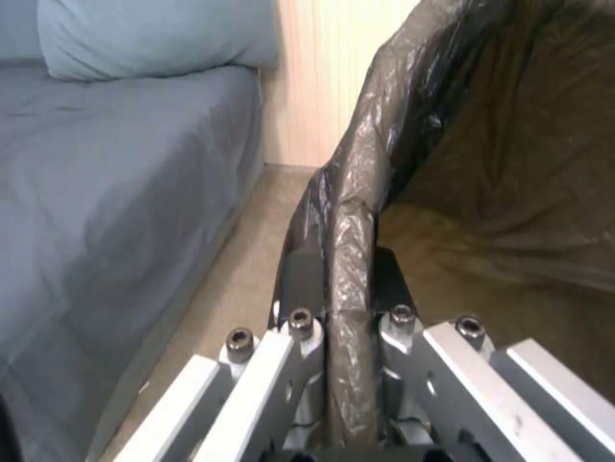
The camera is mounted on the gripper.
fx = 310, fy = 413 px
The point at <346, 31> has a depth from the camera of eighty-one centimetres.
The straight-line distance between the point at <45, 355> and the point at <227, 95> is fifty-three centimetres.
The camera sees the point at <80, 263> at a depth of forty-two centimetres.
The point at <45, 355> lies at roughly thirty-eight centimetres from the camera.
From the look of it, the point at <202, 62> is seventy-nine centimetres from the camera.
Seen from the camera, the point at <227, 95> lies at a depth of seventy-five centimetres.
Between the point at <118, 344> and the point at <99, 49>, the one more in the foreground is the point at <118, 344>.
